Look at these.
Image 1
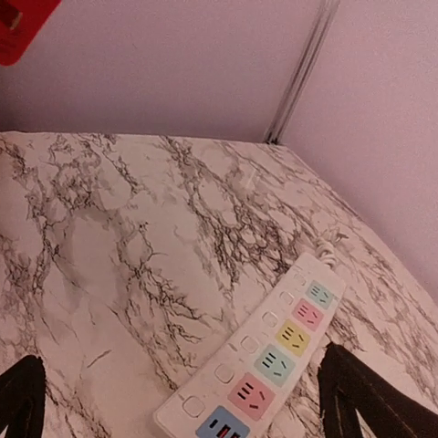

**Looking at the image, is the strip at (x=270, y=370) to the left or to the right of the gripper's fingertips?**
right

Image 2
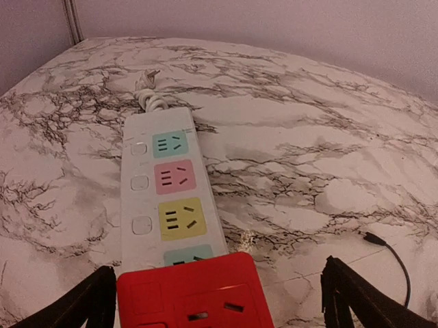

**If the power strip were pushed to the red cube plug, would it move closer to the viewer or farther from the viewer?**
closer

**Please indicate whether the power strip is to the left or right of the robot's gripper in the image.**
left

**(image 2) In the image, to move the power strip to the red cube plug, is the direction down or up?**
down

